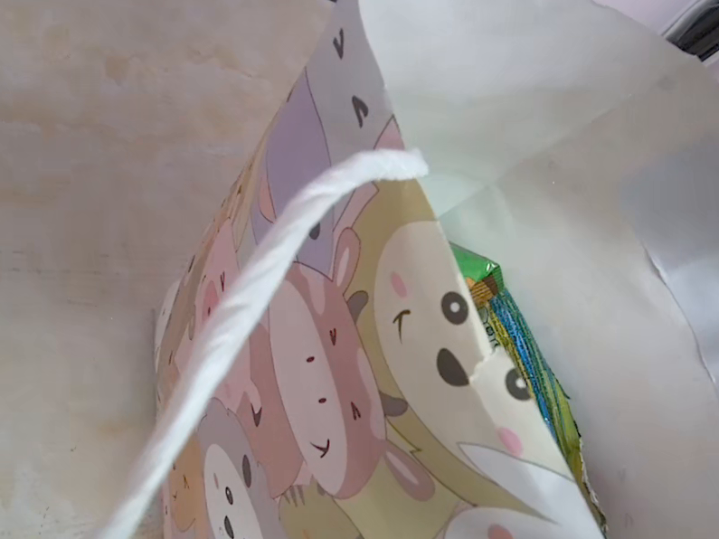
Report the depth value at the spot at (564, 399). Give it in mm.
283
Now find how far the spot at (521, 409) is from the spot at (34, 79). Give it in mm.
367
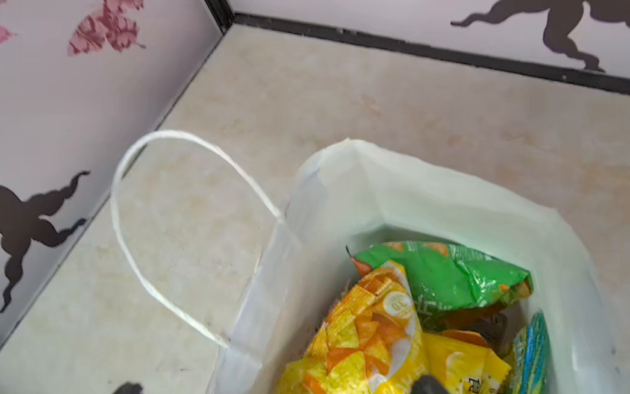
Report the depth value at the spot at (543, 359). Give it in mm.
269
Now find how far the spot at (205, 6) is from the spot at (234, 27). Give it in mm.
82
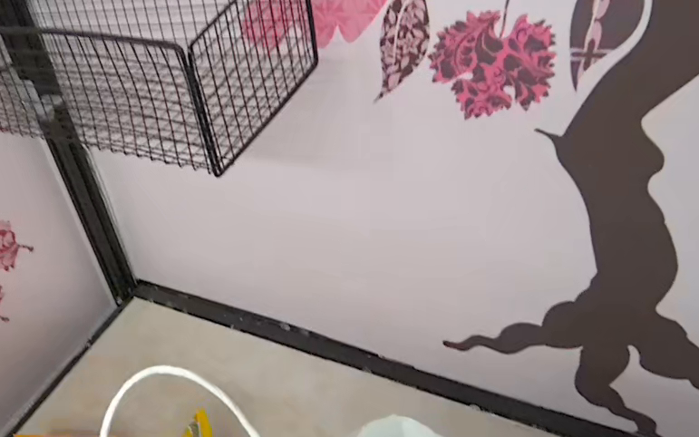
Report the depth value at the spot at (538, 411). Give it in mm.
655
Now find how far the spot at (573, 126) is from the spot at (344, 122). Give it in mm.
176
